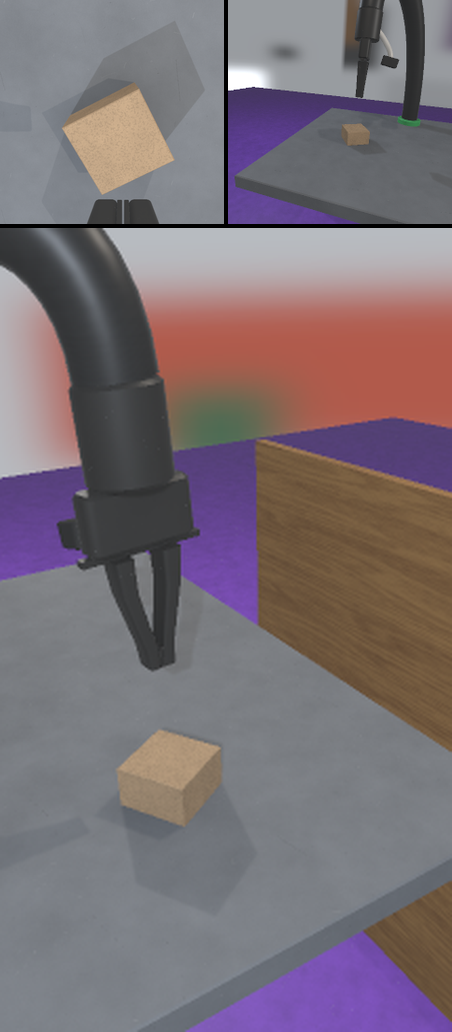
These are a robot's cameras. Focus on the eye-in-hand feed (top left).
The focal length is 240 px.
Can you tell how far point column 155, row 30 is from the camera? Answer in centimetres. Approximately 21.5 centimetres
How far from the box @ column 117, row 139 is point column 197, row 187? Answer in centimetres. Approximately 11.8 centimetres
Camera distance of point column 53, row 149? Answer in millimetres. Approximately 242 millimetres
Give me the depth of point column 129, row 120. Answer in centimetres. Approximately 19.2 centimetres
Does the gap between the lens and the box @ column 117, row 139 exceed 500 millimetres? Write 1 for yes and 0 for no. 0
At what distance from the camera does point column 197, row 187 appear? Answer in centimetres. Approximately 25.3 centimetres
